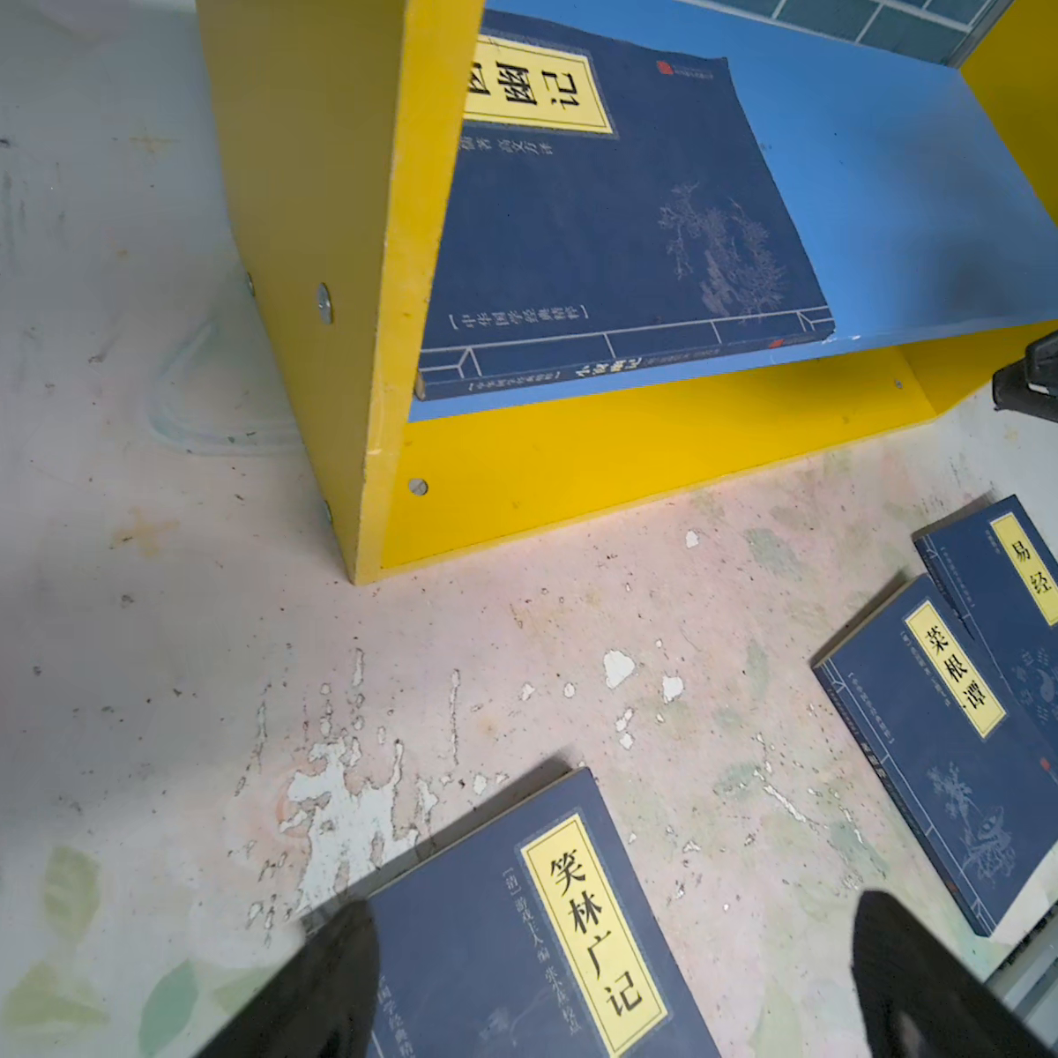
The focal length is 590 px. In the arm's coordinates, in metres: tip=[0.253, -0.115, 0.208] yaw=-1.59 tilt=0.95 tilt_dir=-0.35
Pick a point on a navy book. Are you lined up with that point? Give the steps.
Navy book: pixel (622, 255)
Where the gripper would land if lowered straight down: (427, 884)
Error right in the picture ≈ 0.021 m
Error up in the picture ≈ 0.187 m
Picture right, in the arm's axes = (cos(yaw), sin(yaw)) = (cos(-1.59), sin(-1.59)) = (-0.019, -1.000)
Picture up, in the arm's axes = (-sin(yaw), cos(yaw)) = (1.000, -0.019)
Move = error right × picture right + error up × picture up = 0.021 × (-0.019, -1.000) + 0.187 × (1.000, -0.019) = (0.187, -0.025) m
New position = tip + move = (0.253, -0.115) + (0.187, -0.025) = (0.440, -0.140) m
Distance to move = √(0.187² + (-0.025)²) = 0.189 m
Lined up (within 0.02 m)? 0.189 ≥ 0.02, so no
